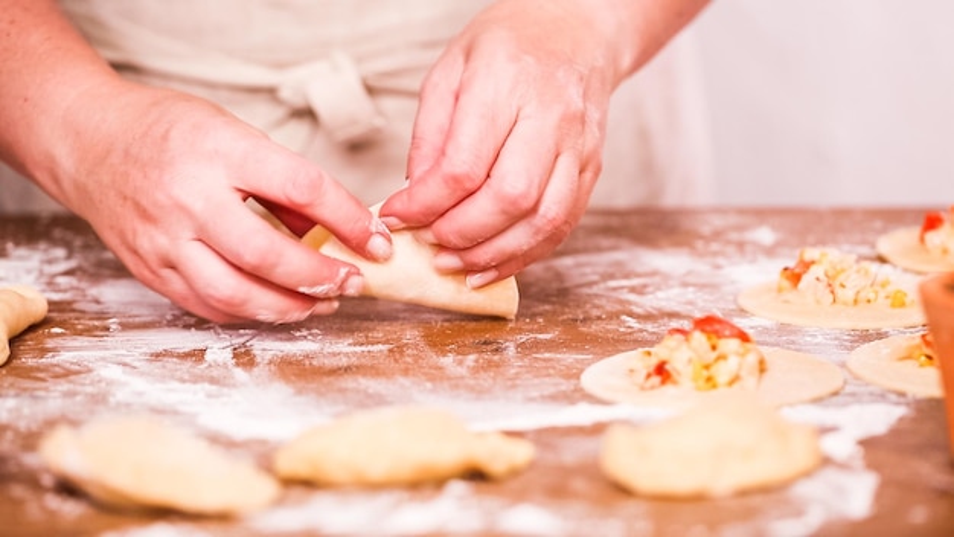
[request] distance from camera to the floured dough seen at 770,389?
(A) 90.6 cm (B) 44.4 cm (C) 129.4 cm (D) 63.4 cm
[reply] A
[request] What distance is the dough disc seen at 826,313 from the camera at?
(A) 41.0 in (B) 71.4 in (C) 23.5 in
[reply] A
